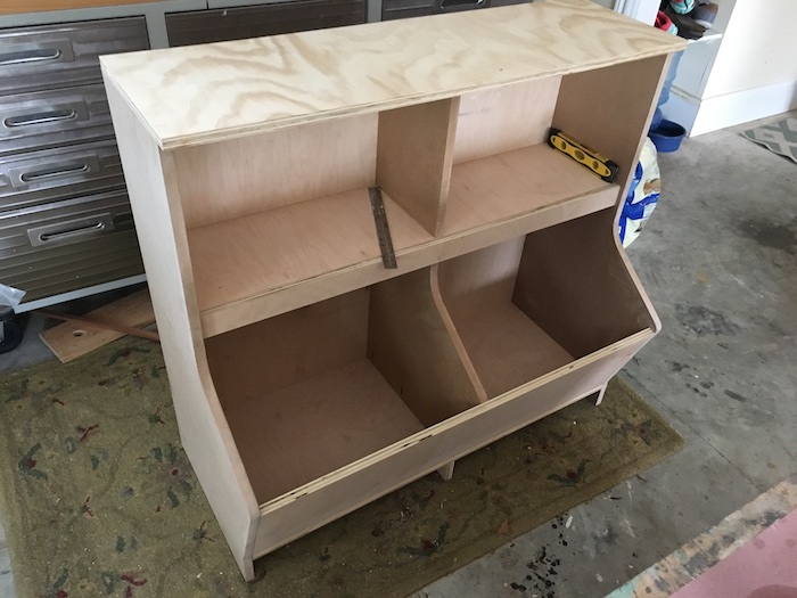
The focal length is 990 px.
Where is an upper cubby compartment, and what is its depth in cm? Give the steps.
Pixel: (307, 207)
Endpoints: (191, 260), (449, 137)
Size in the image = √((449 − 191)² + (260 − 137)²) = 286 px
Physical size ≈ 52.8 cm
Depth = focal length × physical size ÷ size in the image = 990 × 52.8 ÷ 286 = 182.8 cm
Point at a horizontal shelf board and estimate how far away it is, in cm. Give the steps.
Pixel: (331, 263)
Endpoints: (195, 280), (615, 195)
Size in the image = √((615 − 195)² + (280 − 195)²) = 429 px
Physical size ≈ 78.0 cm
Depth = focal length × physical size ÷ size in the image = 990 × 78.0 ÷ 429 = 180.0 cm
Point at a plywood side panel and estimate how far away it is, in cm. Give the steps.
Pixel: (185, 332)
Endpoints: (106, 79), (246, 578)
Size in the image = √((246 − 106)² + (578 − 79)²) = 518 px
Physical size ≈ 89.6 cm
Depth = focal length × physical size ÷ size in the image = 990 × 89.6 ÷ 518 = 171.2 cm
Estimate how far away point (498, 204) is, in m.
1.99
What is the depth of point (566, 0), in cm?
203.8
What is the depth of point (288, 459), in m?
2.11
